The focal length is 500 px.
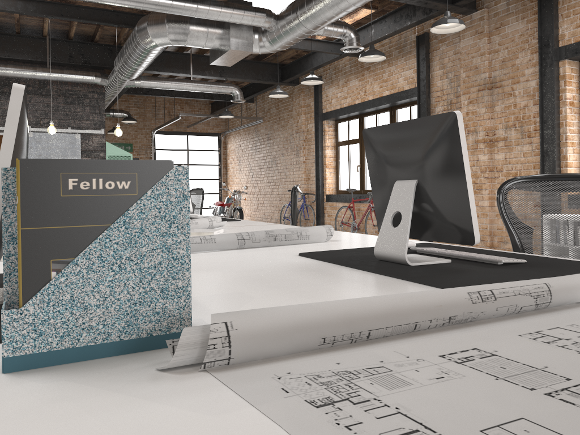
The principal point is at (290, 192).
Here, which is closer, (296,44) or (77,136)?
(296,44)

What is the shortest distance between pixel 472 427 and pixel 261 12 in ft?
21.0

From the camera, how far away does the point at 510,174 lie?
684 centimetres

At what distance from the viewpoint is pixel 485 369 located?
0.71m

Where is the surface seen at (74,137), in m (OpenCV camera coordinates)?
(-4.31, -1.09, 10.04)

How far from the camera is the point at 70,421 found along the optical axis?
1.86ft

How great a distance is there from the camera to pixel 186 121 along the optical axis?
1623 centimetres

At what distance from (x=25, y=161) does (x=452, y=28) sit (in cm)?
543

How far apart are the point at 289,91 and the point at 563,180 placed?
10.6 meters

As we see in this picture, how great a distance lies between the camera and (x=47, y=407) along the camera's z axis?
606 millimetres

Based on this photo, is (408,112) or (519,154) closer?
(519,154)

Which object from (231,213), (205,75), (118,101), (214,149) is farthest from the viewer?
(214,149)

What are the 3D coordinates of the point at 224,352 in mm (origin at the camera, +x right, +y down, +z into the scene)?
(-95, 231, 725)

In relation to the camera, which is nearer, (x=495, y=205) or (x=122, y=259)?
(x=122, y=259)

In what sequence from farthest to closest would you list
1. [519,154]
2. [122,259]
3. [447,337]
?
[519,154], [447,337], [122,259]

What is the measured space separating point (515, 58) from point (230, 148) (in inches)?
428

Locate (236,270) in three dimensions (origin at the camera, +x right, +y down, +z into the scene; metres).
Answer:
(-0.17, 0.25, 1.63)

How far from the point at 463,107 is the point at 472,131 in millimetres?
396

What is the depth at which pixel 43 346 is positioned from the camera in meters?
0.75

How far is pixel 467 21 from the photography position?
7.41 metres

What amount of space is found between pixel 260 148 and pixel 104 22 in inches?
281

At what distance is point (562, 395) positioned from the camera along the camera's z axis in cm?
61

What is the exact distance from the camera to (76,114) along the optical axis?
10075 mm
